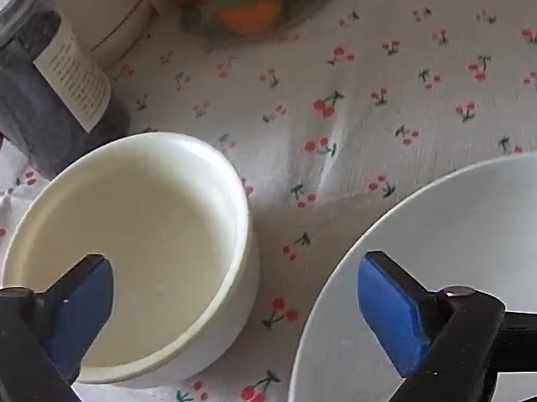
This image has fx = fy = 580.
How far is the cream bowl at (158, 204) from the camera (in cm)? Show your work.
Real span ≈ 9.1 cm
Edge pixels: (71, 165), (220, 355)
Apparent span = √((220 - 71)² + (355 - 165)²) = 241 px
Distance from the camera = focal length × real span / apparent span = 580 × 9.1 / 241 = 21.9 cm
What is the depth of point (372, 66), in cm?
31.8
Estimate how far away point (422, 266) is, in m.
0.211
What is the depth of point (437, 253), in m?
0.212
